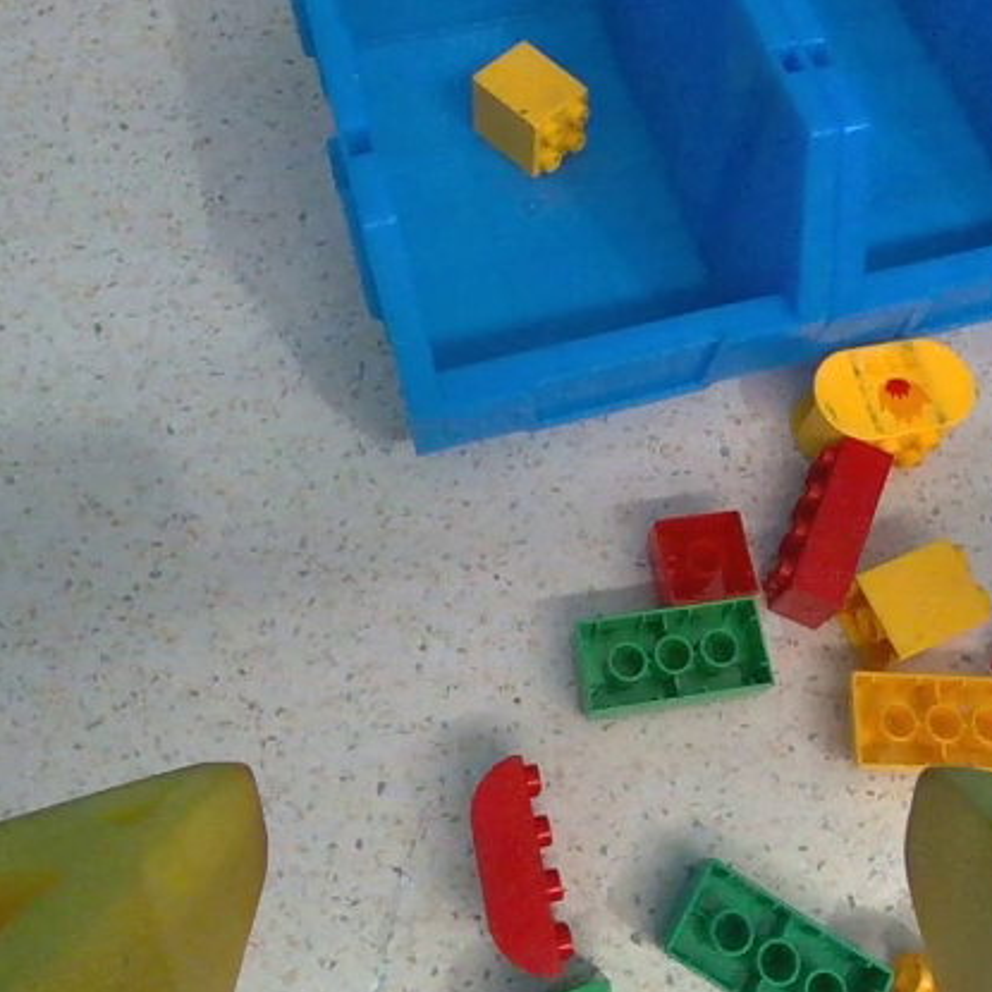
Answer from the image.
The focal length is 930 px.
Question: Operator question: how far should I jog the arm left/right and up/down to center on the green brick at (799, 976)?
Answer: right: 6.7 cm; down: 19.2 cm

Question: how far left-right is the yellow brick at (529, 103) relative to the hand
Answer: left: 2.4 cm

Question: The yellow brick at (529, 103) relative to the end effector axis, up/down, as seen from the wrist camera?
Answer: up: 3.4 cm

